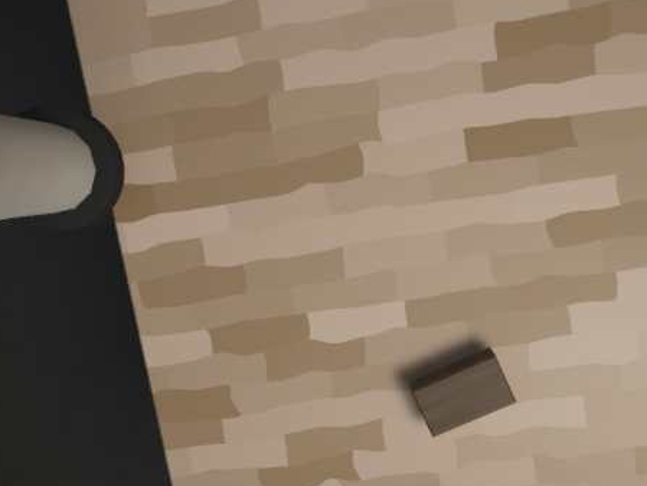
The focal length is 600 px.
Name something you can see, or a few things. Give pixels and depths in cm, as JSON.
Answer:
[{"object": "block", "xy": [461, 391], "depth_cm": 43.4}]

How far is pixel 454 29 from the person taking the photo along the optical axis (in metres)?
0.434

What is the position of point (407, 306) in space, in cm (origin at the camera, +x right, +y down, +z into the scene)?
(6.4, 4.9, 45.5)

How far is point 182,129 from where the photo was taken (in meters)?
0.457

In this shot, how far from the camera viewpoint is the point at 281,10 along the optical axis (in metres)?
0.443

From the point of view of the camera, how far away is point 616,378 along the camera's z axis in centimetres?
44.7

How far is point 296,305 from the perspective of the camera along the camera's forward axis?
0.462m

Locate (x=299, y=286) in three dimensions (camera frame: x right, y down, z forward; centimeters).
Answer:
(-1.8, 3.4, 46.1)

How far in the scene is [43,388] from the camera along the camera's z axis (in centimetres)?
124.2

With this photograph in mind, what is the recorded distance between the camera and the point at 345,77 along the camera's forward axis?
17.45 inches

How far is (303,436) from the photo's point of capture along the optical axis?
472mm
